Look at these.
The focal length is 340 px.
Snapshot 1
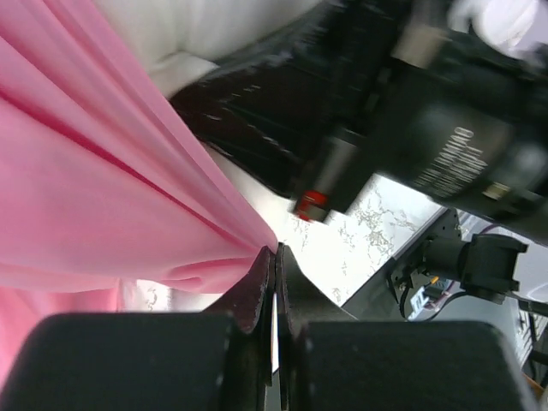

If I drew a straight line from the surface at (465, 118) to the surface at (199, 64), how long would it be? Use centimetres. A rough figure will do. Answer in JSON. {"answer_cm": 11}
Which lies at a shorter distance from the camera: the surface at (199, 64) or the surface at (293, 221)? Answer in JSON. {"answer": "surface at (199, 64)"}
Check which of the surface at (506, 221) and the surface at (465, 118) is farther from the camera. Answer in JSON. {"answer": "surface at (506, 221)"}
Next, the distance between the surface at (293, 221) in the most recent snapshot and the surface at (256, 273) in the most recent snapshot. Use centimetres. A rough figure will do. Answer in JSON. {"answer_cm": 28}
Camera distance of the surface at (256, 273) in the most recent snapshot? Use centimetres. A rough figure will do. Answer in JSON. {"answer_cm": 10}
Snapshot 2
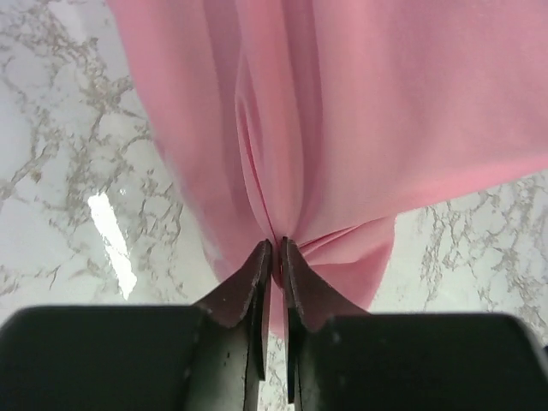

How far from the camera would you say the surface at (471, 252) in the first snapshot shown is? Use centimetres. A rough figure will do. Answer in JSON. {"answer_cm": 46}
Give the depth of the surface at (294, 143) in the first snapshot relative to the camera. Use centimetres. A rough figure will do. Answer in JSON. {"answer_cm": 14}
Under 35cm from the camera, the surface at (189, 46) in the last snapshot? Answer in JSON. {"answer": true}
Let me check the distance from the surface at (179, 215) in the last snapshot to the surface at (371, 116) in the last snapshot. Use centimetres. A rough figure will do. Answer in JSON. {"answer_cm": 14}
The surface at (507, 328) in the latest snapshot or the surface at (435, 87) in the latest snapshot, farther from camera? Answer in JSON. {"answer": "surface at (435, 87) in the latest snapshot"}
